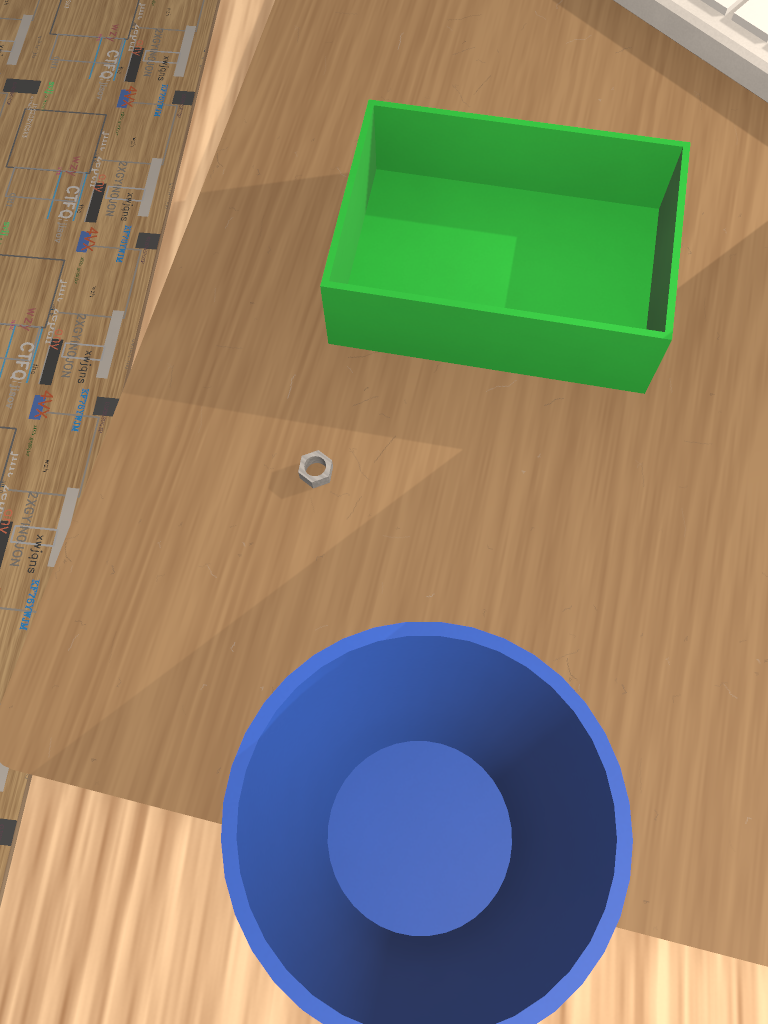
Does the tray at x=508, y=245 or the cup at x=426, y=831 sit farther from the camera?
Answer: The tray.
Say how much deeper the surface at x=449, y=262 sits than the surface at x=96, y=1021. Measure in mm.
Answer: Around 76 millimetres.
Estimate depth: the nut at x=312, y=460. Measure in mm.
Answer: Around 288 millimetres.
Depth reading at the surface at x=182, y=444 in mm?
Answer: Around 293 millimetres.
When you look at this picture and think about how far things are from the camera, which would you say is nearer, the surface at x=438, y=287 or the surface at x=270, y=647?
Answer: The surface at x=270, y=647.
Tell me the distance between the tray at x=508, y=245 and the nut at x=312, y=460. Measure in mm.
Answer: Around 103 millimetres.
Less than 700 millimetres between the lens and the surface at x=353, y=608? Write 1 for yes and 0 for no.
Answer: 1
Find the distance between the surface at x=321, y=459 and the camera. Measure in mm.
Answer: Around 286 millimetres.
